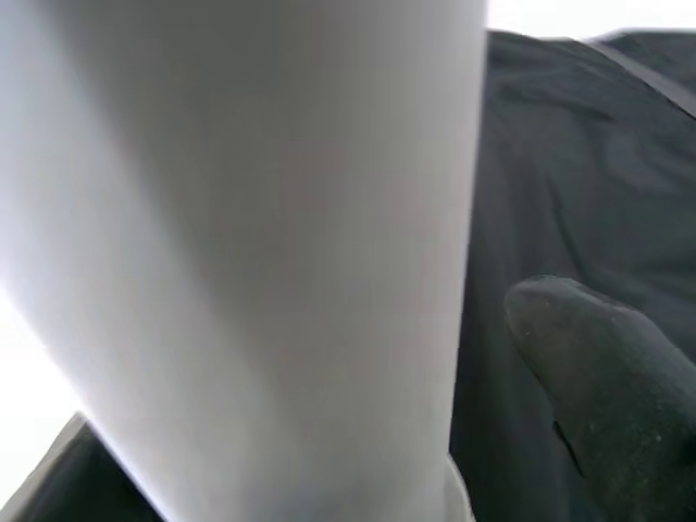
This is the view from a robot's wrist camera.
In camera coordinates, the leg at x=249, y=249 has a depth of 0.05 m.
The depth at the spot at pixel x=657, y=419 is 0.06 m.
The distance from the spot at pixel x=397, y=145 to the leg at x=249, y=249 is 0.03 m.
The spot at pixel x=401, y=22 appears at a camera distance of 0.07 m.
The spot at pixel x=531, y=313 is at a depth of 0.08 m.
